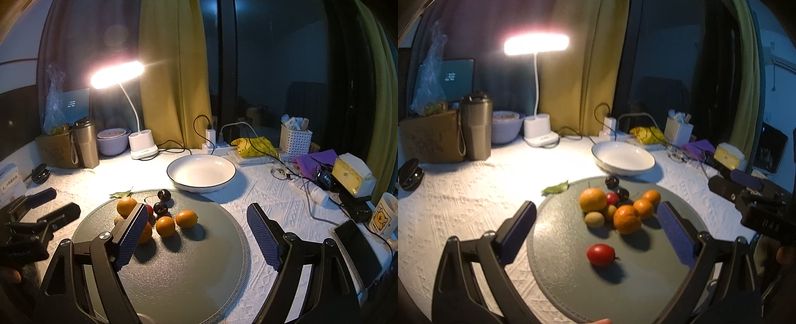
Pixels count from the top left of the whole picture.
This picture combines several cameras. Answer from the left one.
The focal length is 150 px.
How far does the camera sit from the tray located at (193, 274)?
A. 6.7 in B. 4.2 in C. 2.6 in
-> A
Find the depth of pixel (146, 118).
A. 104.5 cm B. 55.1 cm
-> B
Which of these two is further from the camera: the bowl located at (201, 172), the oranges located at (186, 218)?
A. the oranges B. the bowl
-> B
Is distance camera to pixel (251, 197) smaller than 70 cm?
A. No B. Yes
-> B
